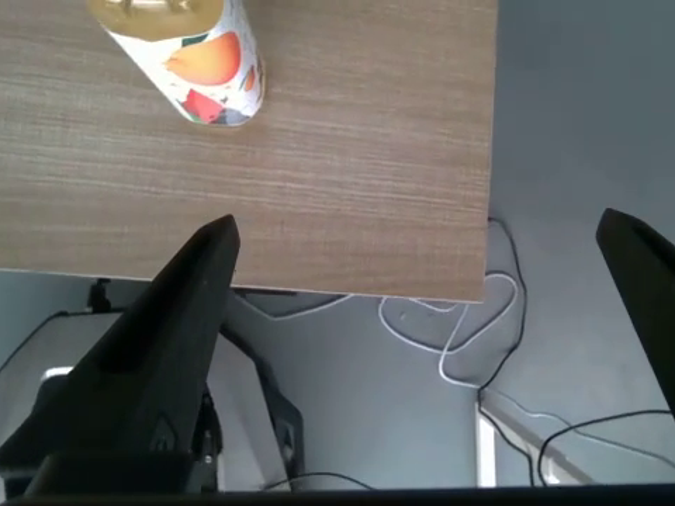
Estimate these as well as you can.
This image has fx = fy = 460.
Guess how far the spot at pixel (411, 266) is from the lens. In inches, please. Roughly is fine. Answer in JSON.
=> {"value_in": 14}
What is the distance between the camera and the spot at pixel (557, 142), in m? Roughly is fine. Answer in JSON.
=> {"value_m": 1.13}
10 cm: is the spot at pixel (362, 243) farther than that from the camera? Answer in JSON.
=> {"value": true}
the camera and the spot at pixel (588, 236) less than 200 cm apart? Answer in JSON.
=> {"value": true}
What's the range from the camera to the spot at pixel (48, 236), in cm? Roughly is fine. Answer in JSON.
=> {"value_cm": 34}
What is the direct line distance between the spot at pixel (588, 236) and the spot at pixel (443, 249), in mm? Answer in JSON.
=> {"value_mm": 955}
